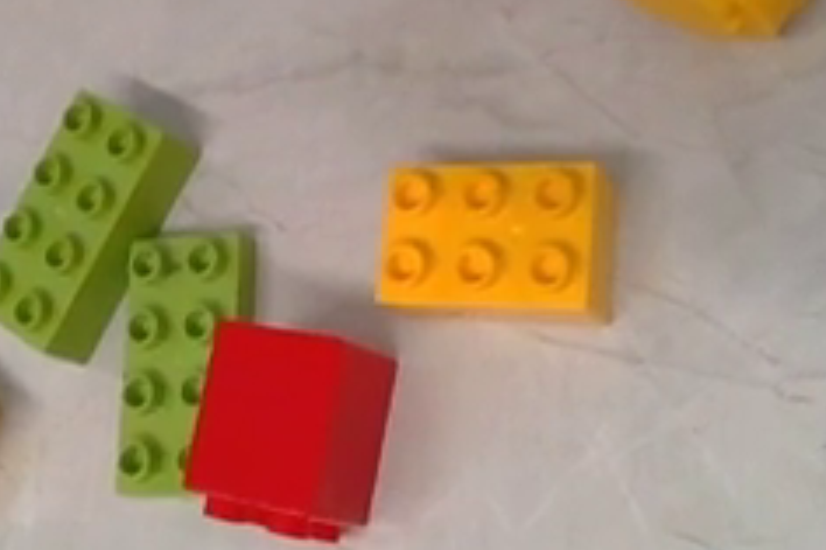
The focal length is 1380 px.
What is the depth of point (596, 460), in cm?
29.0
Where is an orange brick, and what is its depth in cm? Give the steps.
Location: (498, 232)
Opposite edges: (383, 239), (610, 239)
Size in the image = 610 - 383 = 227 px
Real size ≈ 4.9 cm
Depth = focal length · real size / size in the image = 1380 · 4.9 / 227 = 29.8 cm
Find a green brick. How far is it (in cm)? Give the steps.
Location: (85, 218)
Opposite edges: (21, 338), (142, 113)
Size in the image = √((142 - 21)² + (338 - 113)²) = 255 px
Real size ≈ 6.4 cm
Depth = focal length · real size / size in the image = 1380 · 6.4 / 255 = 34.6 cm
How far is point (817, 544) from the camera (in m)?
0.266
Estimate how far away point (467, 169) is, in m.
0.303
